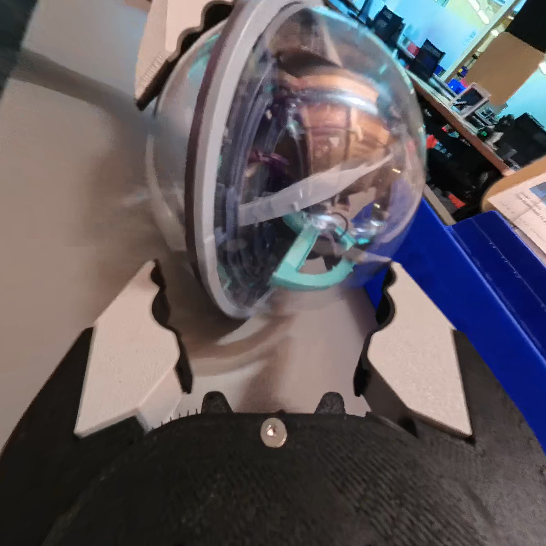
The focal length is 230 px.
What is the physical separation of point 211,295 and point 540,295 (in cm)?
39.0

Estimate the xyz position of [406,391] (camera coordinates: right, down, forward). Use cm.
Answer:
(3.6, 3.2, 6.1)

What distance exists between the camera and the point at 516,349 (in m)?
0.151

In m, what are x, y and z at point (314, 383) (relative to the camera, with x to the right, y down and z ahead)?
(0.033, 0.086, 0.179)

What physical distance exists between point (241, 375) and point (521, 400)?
18.6 centimetres

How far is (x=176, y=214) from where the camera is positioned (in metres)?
0.100

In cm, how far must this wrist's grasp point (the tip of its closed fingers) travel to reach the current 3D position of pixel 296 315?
7.6

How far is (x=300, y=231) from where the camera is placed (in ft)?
0.299

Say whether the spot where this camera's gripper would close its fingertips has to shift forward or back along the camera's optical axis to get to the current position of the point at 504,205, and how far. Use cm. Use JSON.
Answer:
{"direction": "forward", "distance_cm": 16.4}

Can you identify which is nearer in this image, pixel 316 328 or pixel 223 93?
pixel 223 93

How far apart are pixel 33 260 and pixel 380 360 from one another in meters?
0.192

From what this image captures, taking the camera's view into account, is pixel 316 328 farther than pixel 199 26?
Yes

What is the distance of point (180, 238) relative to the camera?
10.1cm

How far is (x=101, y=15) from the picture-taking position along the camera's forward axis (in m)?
0.312

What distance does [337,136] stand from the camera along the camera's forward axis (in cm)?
8.6

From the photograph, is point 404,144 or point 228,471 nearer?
point 228,471

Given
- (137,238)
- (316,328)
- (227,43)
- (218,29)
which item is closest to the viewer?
(227,43)

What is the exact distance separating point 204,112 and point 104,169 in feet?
0.576

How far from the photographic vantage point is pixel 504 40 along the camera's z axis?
1.280 m

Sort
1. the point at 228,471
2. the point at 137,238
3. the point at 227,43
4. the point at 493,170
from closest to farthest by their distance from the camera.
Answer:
the point at 228,471 < the point at 227,43 < the point at 137,238 < the point at 493,170

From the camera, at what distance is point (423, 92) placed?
5.127 feet

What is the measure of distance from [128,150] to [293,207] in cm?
20.4

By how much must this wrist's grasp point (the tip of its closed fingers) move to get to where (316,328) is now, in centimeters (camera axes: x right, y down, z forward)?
(3.9, 6.4, 5.4)

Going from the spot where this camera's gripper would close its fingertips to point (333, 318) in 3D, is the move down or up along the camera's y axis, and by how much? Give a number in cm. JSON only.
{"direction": "down", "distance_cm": 5.8}

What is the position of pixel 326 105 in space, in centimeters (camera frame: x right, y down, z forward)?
(2.0, -6.2, 8.5)

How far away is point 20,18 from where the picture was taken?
9.41 inches

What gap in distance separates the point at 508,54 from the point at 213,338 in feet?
7.061
